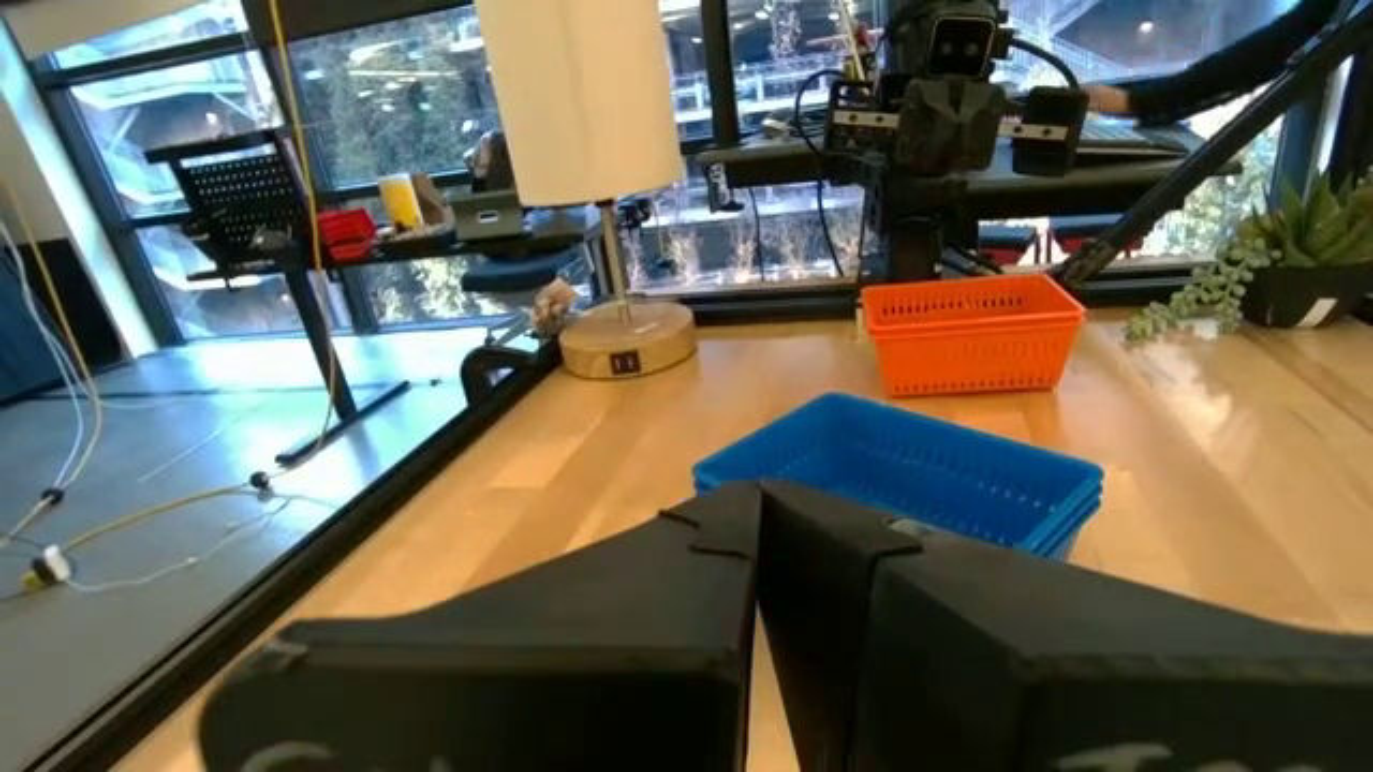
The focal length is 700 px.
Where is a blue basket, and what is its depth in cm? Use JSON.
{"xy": [1002, 492], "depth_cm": 34.4}
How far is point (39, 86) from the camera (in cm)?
374.6
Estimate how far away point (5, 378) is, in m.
3.588
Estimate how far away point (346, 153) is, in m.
3.639
